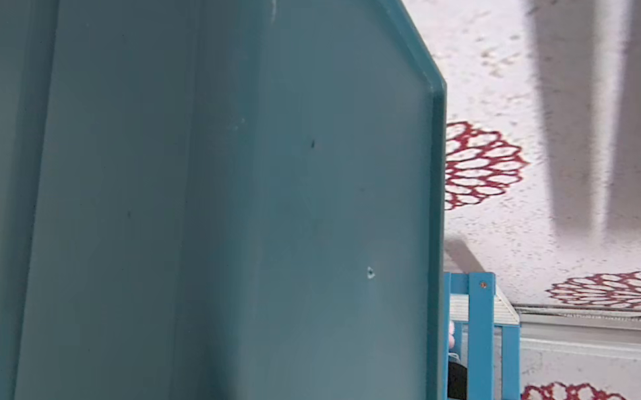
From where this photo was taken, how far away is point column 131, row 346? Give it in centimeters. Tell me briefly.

The depth at point column 131, row 346 is 8.0 cm.

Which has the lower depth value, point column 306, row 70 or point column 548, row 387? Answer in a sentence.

Between point column 306, row 70 and point column 548, row 387, the lens is nearest to point column 306, row 70.

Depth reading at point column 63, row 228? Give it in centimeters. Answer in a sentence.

The range from the camera to point column 63, row 228 is 10.1 cm.

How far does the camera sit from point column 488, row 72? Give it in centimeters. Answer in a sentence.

Measured from the camera, point column 488, row 72 is 32.4 cm away.

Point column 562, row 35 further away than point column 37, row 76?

yes

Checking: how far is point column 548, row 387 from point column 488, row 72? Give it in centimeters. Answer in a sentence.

The segment joining point column 548, row 387 and point column 488, row 72 has a length of 64.9 cm.

